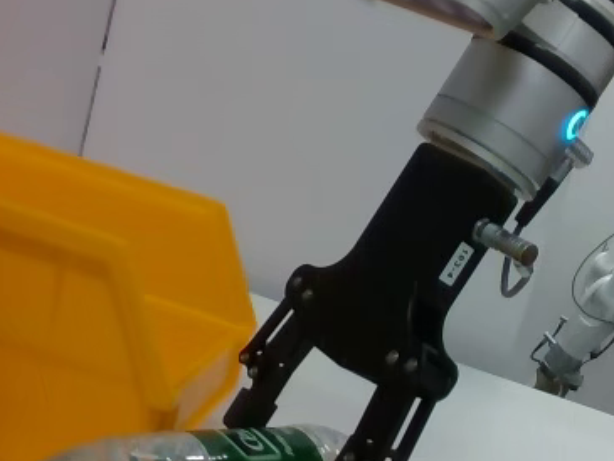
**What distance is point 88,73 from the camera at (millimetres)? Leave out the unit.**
865

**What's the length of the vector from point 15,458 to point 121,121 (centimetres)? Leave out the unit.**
47.2

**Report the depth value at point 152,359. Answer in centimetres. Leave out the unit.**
42.0

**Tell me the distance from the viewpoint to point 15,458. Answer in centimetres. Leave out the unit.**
45.1

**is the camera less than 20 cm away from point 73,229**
nope

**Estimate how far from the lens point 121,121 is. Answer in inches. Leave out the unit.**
34.7

